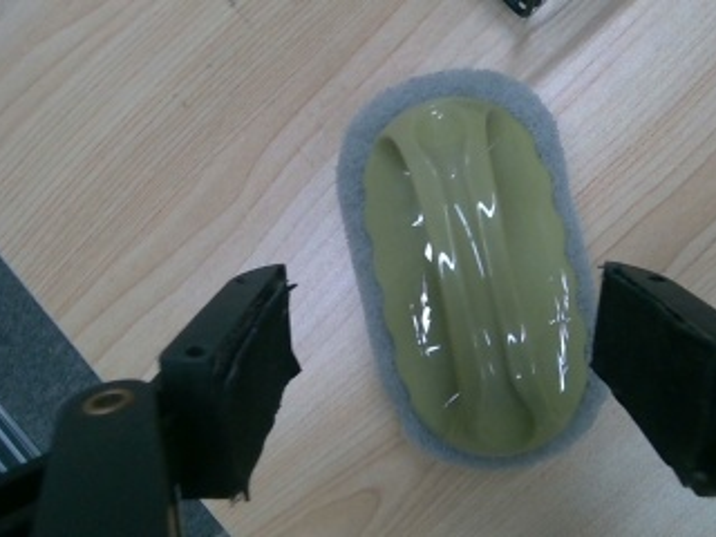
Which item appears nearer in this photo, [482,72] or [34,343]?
[482,72]

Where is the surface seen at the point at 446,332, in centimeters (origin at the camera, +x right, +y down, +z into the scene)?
(2.7, 2.0, 14.8)

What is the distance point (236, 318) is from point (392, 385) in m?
0.100

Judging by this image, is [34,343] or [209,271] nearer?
[209,271]

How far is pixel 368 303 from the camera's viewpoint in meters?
0.171

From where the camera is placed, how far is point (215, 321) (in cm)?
8.0

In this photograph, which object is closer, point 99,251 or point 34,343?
point 99,251

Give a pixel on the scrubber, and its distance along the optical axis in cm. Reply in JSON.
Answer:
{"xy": [473, 269], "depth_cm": 14.0}

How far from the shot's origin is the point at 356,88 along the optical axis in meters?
0.193

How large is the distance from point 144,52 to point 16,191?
83mm

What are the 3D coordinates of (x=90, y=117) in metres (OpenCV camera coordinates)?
(-0.114, -0.065, 0.216)

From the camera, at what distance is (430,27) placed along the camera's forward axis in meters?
0.187

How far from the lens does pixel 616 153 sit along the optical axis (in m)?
0.173

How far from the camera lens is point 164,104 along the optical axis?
0.209m

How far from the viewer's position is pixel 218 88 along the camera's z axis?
20.4cm

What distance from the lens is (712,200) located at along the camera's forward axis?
16.5 centimetres

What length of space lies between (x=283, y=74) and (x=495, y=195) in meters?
0.109
